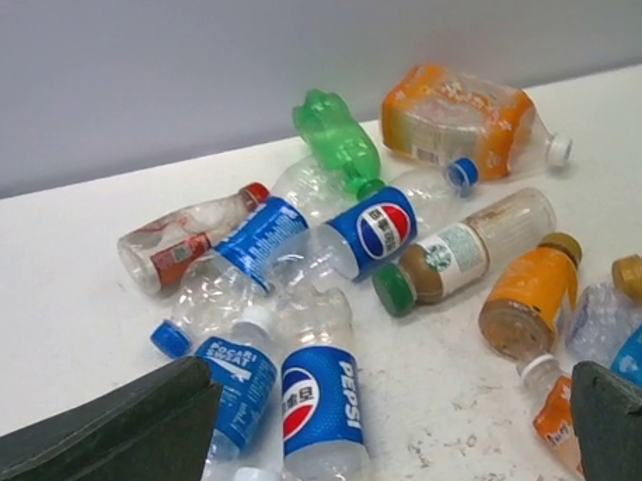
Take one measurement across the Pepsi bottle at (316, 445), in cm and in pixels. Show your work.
Physical size: about 5.3 cm
Edge pixels: (283, 448), (363, 442)
Size in pixels = sqrt((363 - 283)^2 + (448 - 442)^2) = 80 px
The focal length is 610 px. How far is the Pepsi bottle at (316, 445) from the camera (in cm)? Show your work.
Depth = focal length * physical size / size in pixels = 610 * 5.3 / 80 = 40.4 cm
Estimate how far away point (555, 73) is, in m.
0.753
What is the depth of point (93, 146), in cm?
67.4
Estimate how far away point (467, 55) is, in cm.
70.6
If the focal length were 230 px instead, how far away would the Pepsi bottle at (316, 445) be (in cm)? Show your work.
Depth = focal length * physical size / size in pixels = 230 * 5.3 / 80 = 15.2 cm
